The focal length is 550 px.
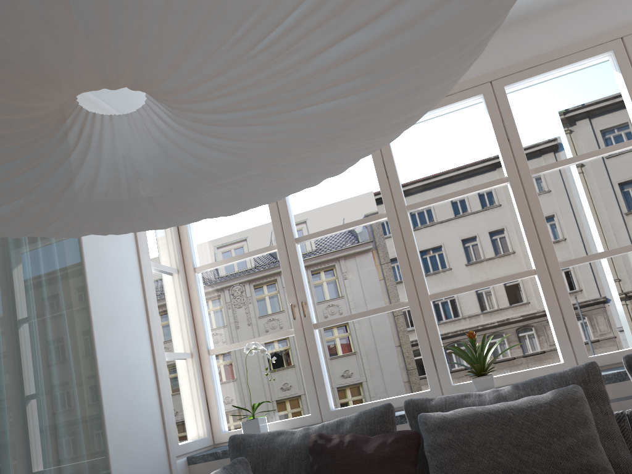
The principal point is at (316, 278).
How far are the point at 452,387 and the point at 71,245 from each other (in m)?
2.03

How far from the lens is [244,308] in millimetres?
64528

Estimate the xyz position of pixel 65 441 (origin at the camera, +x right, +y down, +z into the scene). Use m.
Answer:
(-0.99, 0.65, 2.16)

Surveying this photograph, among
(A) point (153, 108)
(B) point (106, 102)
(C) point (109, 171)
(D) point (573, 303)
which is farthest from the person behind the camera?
(D) point (573, 303)

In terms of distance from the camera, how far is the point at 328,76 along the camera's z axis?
32.6 inches

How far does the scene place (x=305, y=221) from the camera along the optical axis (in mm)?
62900

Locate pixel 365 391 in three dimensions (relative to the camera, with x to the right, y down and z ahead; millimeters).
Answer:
(5307, 12283, 59034)

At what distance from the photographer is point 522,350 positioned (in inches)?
2104

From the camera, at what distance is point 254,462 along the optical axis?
248 centimetres

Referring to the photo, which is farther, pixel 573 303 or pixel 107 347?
pixel 573 303

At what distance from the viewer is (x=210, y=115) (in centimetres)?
88

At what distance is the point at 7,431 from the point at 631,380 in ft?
7.75

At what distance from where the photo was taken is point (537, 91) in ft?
81.2

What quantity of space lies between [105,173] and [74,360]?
5.13ft

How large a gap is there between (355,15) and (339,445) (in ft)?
6.24

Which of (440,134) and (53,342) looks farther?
(440,134)

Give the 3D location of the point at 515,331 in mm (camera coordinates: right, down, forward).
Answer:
(19683, 5248, 53972)

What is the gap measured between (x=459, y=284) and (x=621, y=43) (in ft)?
183

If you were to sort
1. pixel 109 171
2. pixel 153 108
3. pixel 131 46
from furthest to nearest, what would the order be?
pixel 109 171 → pixel 153 108 → pixel 131 46

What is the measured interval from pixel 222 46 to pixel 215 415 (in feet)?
9.35

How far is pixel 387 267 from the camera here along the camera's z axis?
59.4 metres

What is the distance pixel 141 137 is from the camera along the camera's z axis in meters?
0.98

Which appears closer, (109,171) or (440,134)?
(109,171)
